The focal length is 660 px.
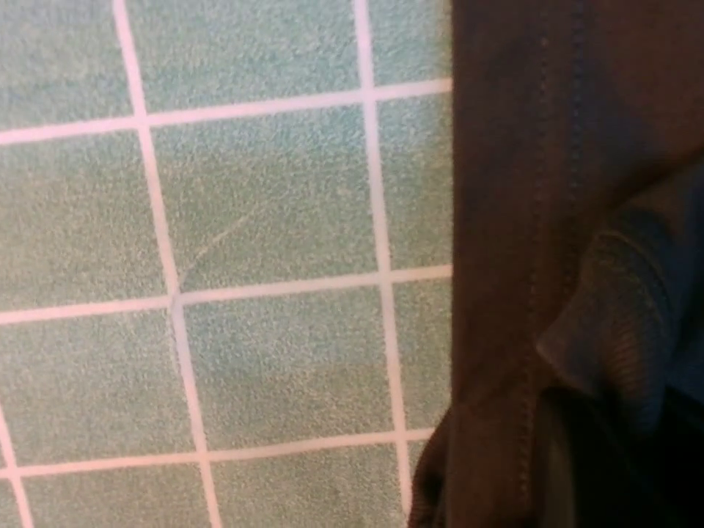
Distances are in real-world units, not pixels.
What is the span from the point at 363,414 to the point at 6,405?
0.277 ft

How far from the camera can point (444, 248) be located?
0.144 meters

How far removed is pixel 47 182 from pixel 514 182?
0.323 ft

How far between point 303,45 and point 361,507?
10.8 cm

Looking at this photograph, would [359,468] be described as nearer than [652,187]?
No

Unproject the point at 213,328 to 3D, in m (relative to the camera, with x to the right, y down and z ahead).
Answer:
(-0.032, 0.015, 0.151)

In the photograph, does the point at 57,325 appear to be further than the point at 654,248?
Yes

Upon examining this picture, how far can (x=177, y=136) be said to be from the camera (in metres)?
0.140

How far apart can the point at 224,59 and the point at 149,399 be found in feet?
0.260

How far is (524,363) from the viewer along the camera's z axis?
13.9cm

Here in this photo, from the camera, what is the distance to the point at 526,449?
0.463 feet

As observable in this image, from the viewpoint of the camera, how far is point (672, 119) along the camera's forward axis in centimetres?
12.9

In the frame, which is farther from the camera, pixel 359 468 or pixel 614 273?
pixel 359 468

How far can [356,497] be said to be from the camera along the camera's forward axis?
0.161 metres

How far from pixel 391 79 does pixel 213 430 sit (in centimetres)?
9.0

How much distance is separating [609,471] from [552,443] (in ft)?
0.049

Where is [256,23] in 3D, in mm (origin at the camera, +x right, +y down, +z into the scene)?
(-19, -48, 133)

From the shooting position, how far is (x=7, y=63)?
0.137 meters

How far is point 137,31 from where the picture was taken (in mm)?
134

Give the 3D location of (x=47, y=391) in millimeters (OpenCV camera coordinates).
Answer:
(-72, 30, 156)

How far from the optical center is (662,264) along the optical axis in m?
0.123
